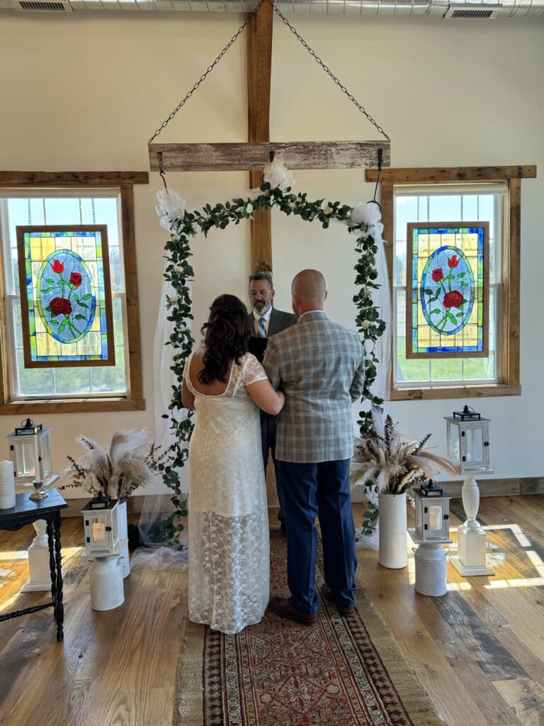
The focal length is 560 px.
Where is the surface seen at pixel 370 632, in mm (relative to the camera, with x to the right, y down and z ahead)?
(474, 1293, 2711)

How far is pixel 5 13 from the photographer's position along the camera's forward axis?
416 centimetres

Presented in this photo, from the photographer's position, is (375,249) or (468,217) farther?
(468,217)

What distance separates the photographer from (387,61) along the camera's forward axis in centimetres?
440

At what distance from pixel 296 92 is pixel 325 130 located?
363 millimetres

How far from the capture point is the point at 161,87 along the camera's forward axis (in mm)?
4285

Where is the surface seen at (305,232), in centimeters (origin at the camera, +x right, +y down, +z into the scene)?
(27, -103, 446)

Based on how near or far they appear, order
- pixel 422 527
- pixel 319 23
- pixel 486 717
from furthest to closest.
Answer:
1. pixel 319 23
2. pixel 422 527
3. pixel 486 717

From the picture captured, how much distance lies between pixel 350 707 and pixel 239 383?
1.37 m

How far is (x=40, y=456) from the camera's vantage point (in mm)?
3256

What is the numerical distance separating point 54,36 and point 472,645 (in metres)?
4.77

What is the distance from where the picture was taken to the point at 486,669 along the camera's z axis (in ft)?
7.89

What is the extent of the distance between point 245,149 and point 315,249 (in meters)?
1.15

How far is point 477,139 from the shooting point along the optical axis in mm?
4535

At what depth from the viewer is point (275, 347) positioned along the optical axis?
2.64m

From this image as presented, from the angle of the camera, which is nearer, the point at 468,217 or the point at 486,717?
the point at 486,717

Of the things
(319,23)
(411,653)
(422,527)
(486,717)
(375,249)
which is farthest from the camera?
(319,23)

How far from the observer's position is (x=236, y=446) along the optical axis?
2.61 m

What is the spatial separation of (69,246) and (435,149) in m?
3.00

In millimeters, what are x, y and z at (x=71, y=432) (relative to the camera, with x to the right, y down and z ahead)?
(-1595, 549, 4488)

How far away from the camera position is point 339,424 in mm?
2684

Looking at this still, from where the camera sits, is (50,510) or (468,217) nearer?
(50,510)

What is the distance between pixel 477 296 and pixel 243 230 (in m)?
2.01
